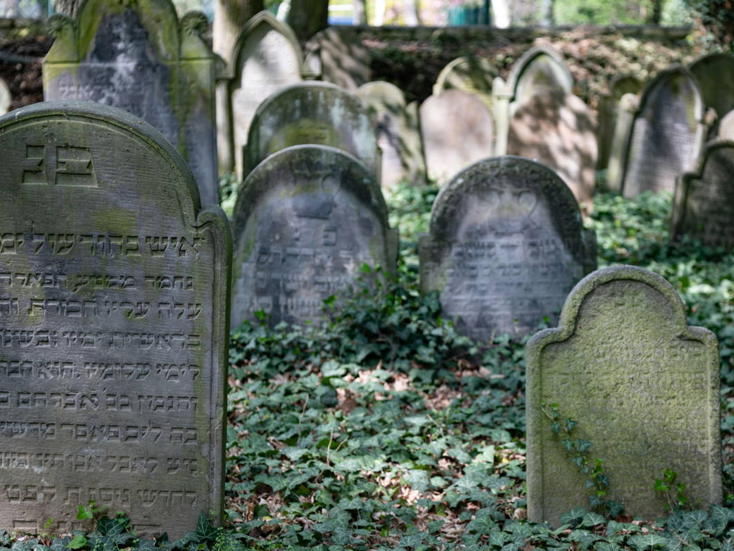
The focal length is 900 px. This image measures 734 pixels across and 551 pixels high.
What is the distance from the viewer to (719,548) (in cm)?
393

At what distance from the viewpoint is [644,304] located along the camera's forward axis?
421 centimetres

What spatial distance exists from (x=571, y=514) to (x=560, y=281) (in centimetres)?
304

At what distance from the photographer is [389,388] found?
6.10m

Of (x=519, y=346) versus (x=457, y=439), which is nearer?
(x=457, y=439)

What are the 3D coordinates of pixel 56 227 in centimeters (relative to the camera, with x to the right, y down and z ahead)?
(-137, -21, 395)

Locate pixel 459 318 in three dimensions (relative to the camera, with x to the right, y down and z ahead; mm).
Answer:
(709, 331, 6905)

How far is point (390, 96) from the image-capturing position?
11.8 m

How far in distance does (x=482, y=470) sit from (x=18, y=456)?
2.34 metres

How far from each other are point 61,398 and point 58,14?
18.1 feet

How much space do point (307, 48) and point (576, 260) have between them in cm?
875

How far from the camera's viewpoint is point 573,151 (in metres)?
10.6

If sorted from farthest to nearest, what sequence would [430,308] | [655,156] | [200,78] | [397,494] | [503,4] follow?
[503,4], [655,156], [200,78], [430,308], [397,494]

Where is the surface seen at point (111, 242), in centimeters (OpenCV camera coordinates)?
(-113, -14, 395)

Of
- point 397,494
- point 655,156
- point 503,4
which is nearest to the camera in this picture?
point 397,494

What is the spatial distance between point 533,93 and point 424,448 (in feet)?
22.4

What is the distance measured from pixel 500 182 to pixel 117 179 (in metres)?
3.61

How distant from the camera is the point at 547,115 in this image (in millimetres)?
10652

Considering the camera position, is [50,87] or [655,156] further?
[655,156]

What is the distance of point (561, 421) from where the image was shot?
425 centimetres

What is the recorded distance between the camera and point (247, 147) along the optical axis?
8.96 m

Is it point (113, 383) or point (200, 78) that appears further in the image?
point (200, 78)

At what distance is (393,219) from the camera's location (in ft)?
33.4
